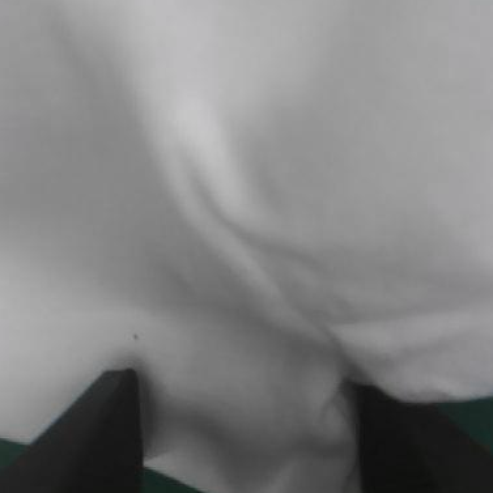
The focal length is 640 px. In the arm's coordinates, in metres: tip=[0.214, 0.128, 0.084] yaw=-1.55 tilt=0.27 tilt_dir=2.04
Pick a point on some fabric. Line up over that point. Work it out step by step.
Fabric: pixel (249, 185)
Where the gripper would land: (250, 404)
Gap right in the image ≈ -0.002 m
Gap up in the image ≈ 0.044 m
Image right, in the arm's axes = (cos(yaw), sin(yaw)) = (cos(-1.55), sin(-1.55)) = (0.021, -1.000)
Image up, in the arm's axes = (-sin(yaw), cos(yaw)) = (1.000, 0.021)
Move = gap right × image right + gap up × image up = -0.002 × (0.021, -1.000) + 0.044 × (1.000, 0.021) = (0.044, 0.003) m
New position = tip + move = (0.214, 0.128) + (0.044, 0.003) = (0.258, 0.131) m
Distance to move = √(0.044² + 0.003²) = 0.044 m
Lined up before the move (within 0.02 m)? 0.044 ≥ 0.02, so no
